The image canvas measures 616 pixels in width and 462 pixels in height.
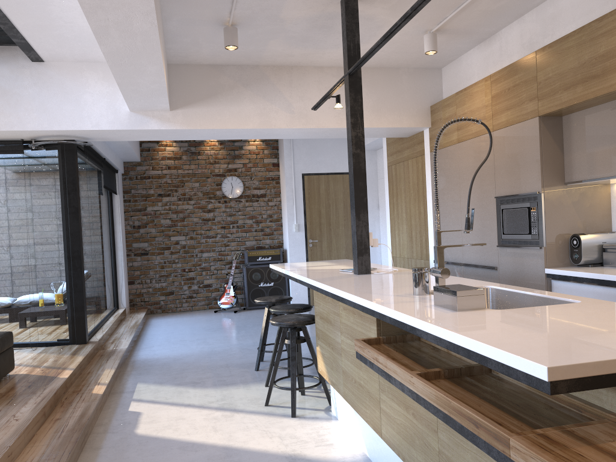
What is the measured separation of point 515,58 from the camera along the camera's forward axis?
4396 millimetres

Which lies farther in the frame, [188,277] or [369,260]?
[188,277]

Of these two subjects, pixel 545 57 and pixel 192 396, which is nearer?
pixel 545 57

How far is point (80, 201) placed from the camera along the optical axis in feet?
18.6

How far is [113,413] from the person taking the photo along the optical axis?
3.81 metres

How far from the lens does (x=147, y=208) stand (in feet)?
27.7

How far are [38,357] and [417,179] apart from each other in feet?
13.9

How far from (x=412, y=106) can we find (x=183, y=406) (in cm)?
370

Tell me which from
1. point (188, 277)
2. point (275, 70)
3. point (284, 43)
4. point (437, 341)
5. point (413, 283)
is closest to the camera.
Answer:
point (437, 341)

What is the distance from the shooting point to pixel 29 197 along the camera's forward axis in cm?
539

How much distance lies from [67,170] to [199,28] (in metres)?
2.13

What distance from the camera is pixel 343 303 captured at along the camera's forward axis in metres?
2.90

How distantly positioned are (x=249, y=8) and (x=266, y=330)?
8.81 ft

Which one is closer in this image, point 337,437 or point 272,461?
point 272,461

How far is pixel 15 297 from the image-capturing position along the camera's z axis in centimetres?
543

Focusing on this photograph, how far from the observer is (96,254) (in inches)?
254

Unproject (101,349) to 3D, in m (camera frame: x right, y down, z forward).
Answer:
(-2.15, 1.15, 5.56)

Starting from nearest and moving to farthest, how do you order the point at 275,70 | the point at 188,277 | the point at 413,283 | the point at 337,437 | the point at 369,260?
the point at 413,283
the point at 337,437
the point at 369,260
the point at 275,70
the point at 188,277

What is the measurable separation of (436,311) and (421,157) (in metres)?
4.05

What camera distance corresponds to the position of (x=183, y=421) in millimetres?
3586

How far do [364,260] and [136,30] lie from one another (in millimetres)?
2056

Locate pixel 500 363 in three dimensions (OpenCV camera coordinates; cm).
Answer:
(52, 34, 144)

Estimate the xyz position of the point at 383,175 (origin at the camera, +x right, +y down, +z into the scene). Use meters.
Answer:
(1.21, -1.02, 8.54)
